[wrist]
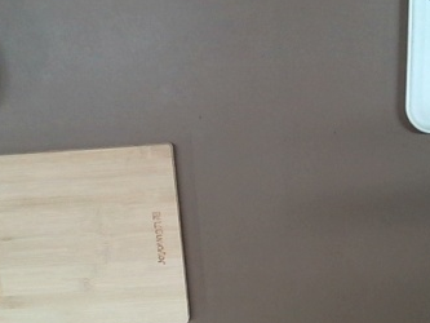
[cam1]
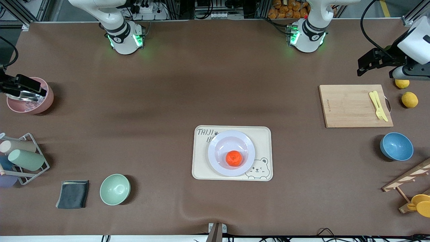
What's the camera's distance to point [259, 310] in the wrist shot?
Around 0.660 m.

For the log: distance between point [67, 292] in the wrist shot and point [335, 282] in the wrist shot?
Around 0.352 m.

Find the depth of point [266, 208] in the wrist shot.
Around 0.636 m.

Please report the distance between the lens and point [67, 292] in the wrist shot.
Around 0.661 m.

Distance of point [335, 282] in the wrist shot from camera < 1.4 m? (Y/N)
Y.

